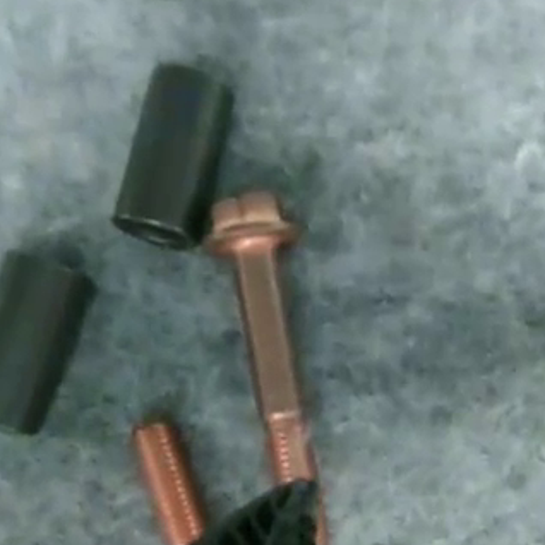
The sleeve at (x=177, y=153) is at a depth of 0.16 m.
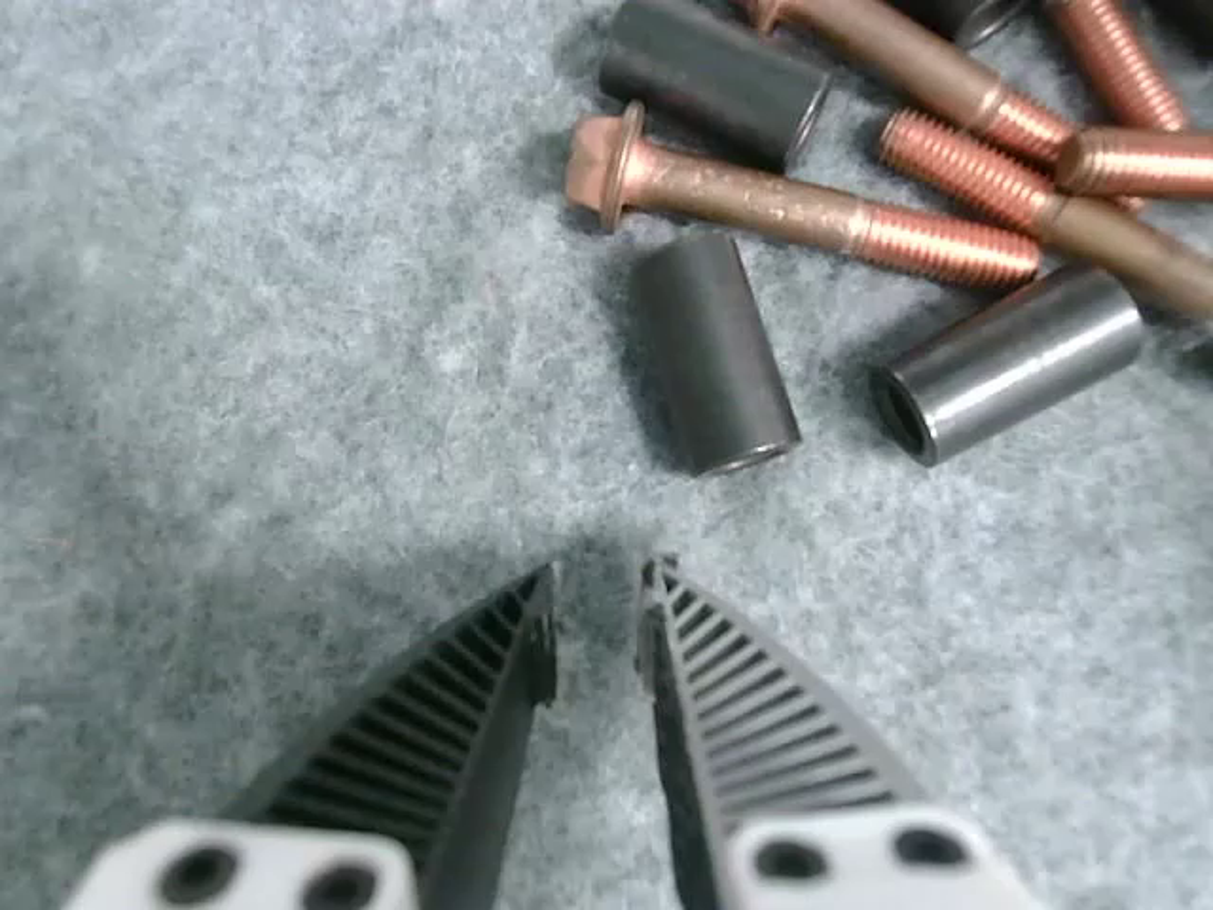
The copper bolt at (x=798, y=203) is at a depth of 0.13 m.
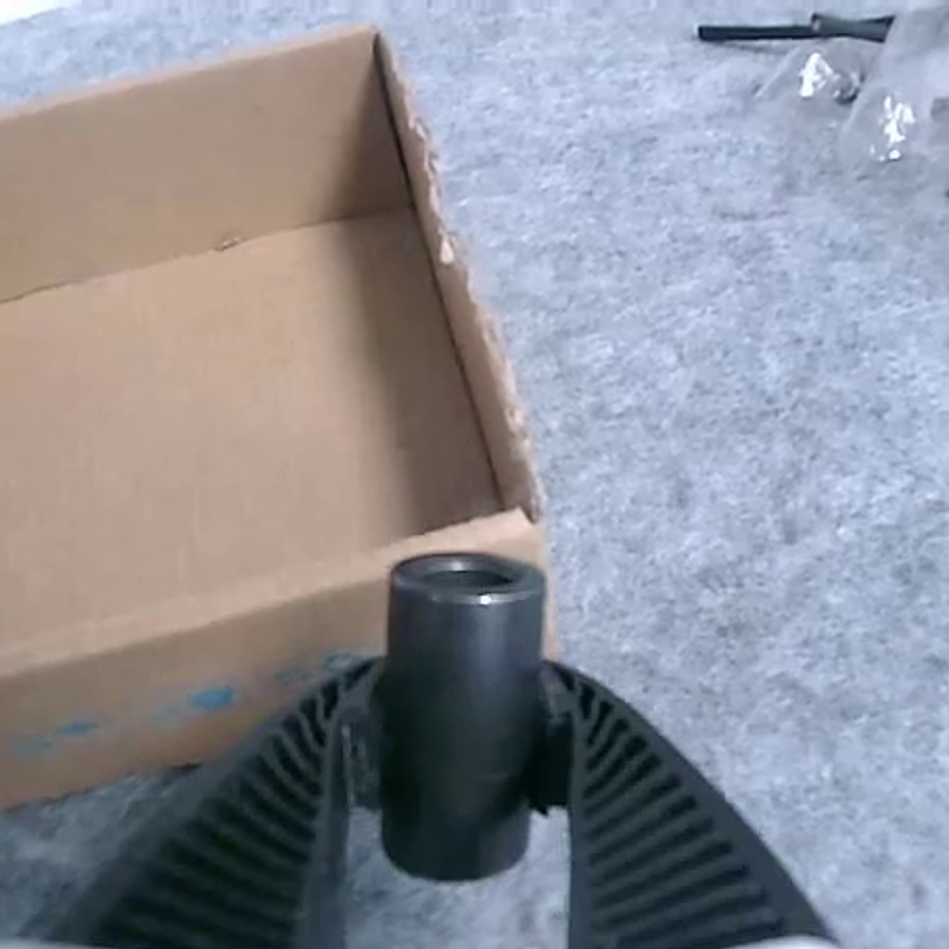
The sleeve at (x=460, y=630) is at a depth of 0.11 m.
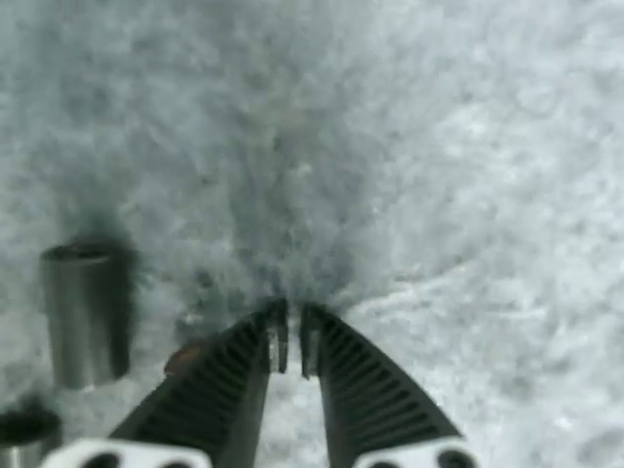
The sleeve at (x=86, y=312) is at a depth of 0.11 m.
